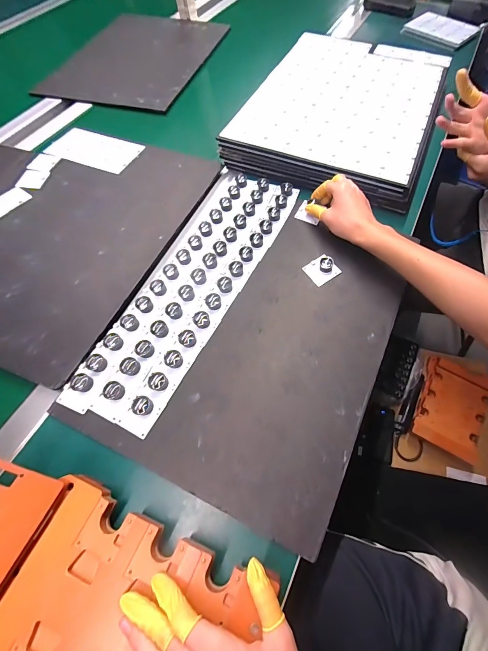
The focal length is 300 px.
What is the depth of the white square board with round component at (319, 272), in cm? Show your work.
Opposite edges: (307, 276), (332, 258)
Physical size ≈ 4.9 cm
Size in the image = √((332 - 307)² + (276 - 258)²) = 31 px
Distance from the camera = focal length × physical size / size in the image = 300 × 4.9 / 31 = 47.4 cm
